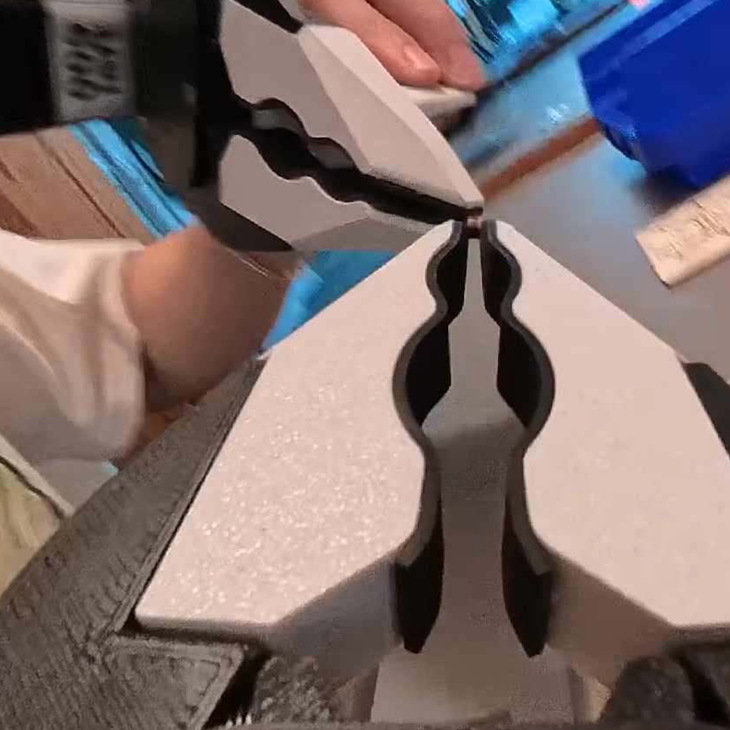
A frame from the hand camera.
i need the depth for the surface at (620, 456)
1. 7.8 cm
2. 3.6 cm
1
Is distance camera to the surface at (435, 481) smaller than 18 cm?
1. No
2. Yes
2
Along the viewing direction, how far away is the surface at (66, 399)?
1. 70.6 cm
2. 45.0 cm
2
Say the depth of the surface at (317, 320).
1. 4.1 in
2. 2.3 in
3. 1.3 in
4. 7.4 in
1
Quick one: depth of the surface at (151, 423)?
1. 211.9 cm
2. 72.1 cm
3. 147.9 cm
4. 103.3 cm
2
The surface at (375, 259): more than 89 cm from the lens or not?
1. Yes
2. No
1
